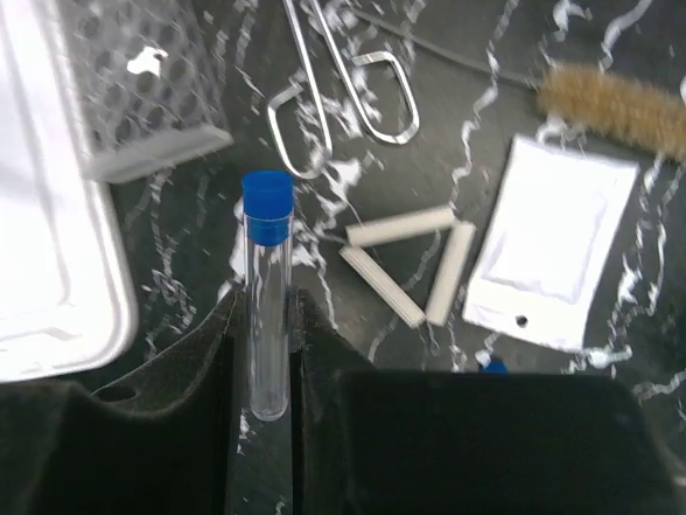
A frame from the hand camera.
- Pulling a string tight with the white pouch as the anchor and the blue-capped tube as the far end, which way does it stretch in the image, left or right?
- Left.
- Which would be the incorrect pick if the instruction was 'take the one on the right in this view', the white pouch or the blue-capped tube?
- The blue-capped tube.
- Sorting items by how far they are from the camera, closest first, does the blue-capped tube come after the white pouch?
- No.
